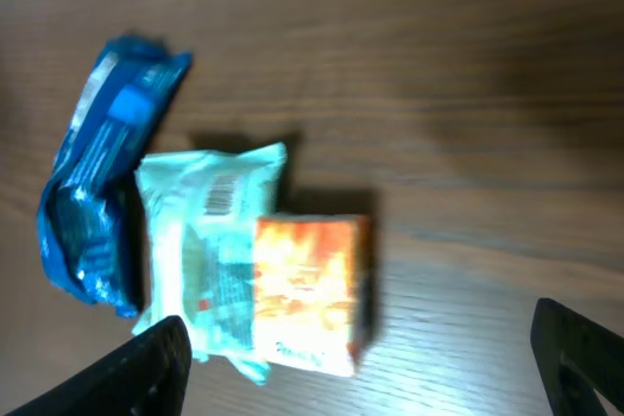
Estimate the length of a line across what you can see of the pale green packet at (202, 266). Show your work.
Actual size ≈ 10.6 cm
Edges: (195, 356), (212, 152)
Apparent size = sqrt((212 - 195)^2 + (356 - 152)^2) = 205 px
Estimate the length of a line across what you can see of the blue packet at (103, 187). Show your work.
Actual size ≈ 17.1 cm
Edges: (79, 300), (135, 37)
Apparent size = sqrt((135 - 79)^2 + (300 - 37)^2) = 269 px
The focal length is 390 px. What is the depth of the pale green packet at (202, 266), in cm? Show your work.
Depth = focal length * actual size / apparent size = 390 * 10.6 / 205 = 20.2 cm
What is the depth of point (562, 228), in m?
0.16
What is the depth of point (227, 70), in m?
0.22
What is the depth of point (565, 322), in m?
0.08
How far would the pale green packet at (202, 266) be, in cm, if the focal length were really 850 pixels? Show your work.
Depth = focal length * actual size / apparent size = 850 * 10.6 / 205 = 44.0 cm
